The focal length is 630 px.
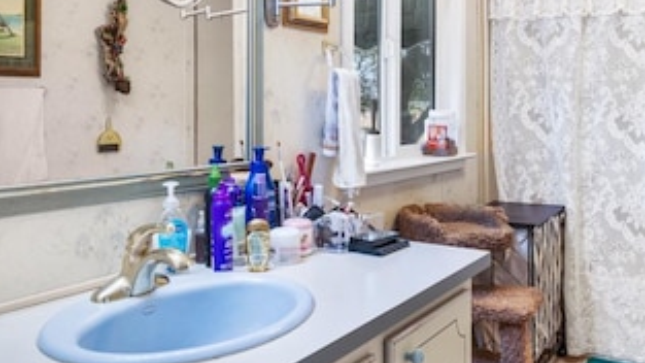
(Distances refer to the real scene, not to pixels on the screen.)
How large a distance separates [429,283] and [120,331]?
62 cm

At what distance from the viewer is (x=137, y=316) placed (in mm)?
1226

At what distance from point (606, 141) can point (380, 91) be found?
1077mm

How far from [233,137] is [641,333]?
2142mm

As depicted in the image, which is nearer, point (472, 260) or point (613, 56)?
point (472, 260)

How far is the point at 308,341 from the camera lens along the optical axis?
3.38ft

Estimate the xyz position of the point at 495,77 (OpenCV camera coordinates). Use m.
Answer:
(0.83, -0.50, 2.96)

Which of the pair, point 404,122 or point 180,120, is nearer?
point 180,120

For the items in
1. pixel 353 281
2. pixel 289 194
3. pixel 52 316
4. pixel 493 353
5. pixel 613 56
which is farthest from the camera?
pixel 613 56

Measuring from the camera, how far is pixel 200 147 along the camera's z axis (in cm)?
157

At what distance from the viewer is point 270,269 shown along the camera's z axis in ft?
4.82

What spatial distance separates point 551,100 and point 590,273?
31.4 inches

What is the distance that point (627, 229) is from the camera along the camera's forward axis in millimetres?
2771

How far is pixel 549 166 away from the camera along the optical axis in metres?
2.90

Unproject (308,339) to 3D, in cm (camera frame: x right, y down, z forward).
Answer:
(-2, 25, 104)

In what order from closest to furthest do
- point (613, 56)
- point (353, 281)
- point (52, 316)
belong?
point (52, 316)
point (353, 281)
point (613, 56)

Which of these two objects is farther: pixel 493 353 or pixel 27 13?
pixel 493 353

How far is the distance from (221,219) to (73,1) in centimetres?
56

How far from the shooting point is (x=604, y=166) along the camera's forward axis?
2.78 metres

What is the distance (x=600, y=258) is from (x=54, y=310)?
2.38 meters

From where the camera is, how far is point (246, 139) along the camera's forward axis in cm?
168

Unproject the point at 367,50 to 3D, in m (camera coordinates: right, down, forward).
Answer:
(0.18, -0.52, 2.44)

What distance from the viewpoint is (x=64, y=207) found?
126cm
